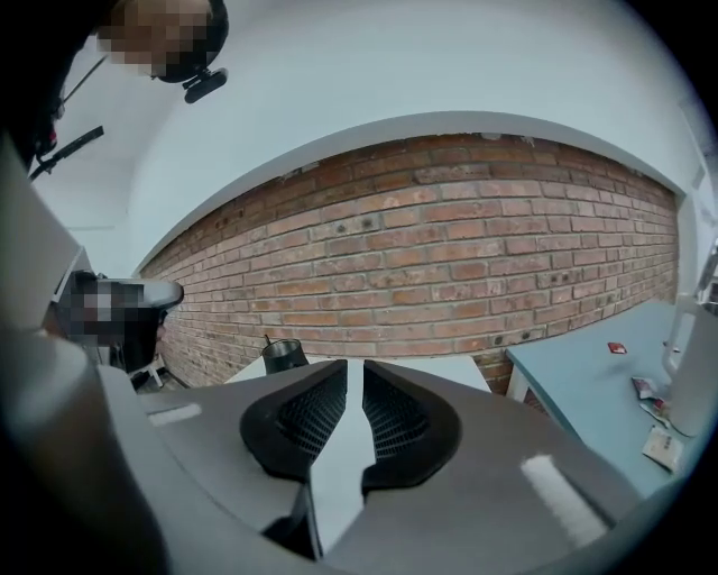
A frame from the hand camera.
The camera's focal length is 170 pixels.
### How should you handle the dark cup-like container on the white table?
I should grip it gently by its sides and keep it upright in case there is something inside.

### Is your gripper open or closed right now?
My gripper looks almost closed, with only a narrow gap between its two black fingers.

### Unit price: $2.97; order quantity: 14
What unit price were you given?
The unit price I was given is $2.97.

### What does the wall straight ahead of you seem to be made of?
It seems to be made of reddish-brown bricks with mortar between them.

### what's the real distance the brick wall at [450, 270] to the spot at pixel [454, 327]
Tell me briefly.
The distance is about 0.176 m.

